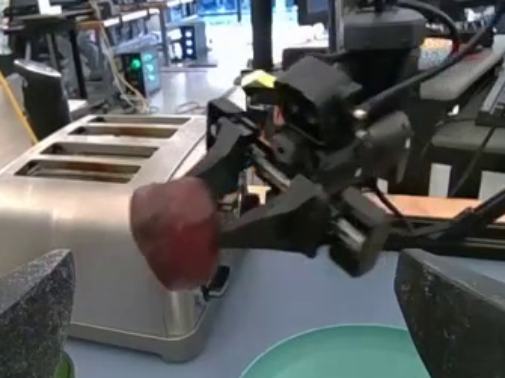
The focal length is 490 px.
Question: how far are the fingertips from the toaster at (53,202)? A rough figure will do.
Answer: 0.40 m

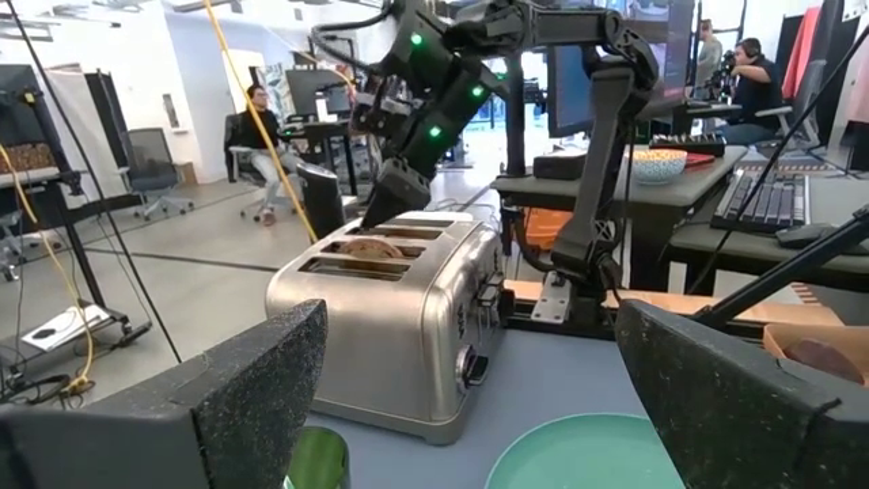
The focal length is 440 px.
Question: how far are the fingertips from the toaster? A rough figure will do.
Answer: 0.35 m

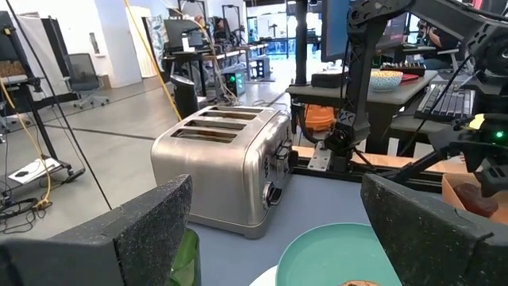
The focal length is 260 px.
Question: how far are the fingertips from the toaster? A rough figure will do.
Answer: 0.37 m

